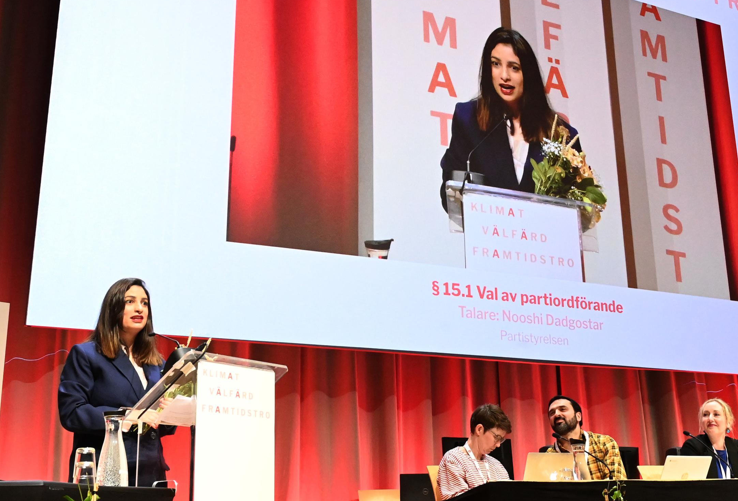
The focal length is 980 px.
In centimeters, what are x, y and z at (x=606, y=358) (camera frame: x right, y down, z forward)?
(127, 58, 522)

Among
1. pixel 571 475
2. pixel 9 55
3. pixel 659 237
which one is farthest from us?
pixel 659 237

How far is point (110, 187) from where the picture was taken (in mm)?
4270

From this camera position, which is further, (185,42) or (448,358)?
(448,358)

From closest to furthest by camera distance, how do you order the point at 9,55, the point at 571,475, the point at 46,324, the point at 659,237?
the point at 571,475 → the point at 46,324 → the point at 9,55 → the point at 659,237

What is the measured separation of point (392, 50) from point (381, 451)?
2.20m

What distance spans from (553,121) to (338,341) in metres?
1.93

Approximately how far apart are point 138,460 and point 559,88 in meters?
3.77

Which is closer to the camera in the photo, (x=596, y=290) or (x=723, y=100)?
(x=596, y=290)

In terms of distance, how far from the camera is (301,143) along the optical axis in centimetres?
490

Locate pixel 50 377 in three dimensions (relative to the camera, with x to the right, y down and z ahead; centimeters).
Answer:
(-149, 59, 471)

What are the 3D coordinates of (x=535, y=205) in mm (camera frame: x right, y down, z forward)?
(909, -244, 5286)

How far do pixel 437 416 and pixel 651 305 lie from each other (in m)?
1.38

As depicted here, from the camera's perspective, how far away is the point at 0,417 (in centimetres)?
449

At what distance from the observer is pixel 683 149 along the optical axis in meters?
6.00

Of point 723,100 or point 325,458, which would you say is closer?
point 325,458

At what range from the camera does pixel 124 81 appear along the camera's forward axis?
4.41 m

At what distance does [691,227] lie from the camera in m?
5.82

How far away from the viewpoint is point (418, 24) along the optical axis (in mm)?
5348

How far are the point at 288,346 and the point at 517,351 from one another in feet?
3.99

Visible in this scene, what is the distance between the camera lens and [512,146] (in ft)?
17.5

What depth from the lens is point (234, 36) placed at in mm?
4827

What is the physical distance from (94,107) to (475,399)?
2815mm
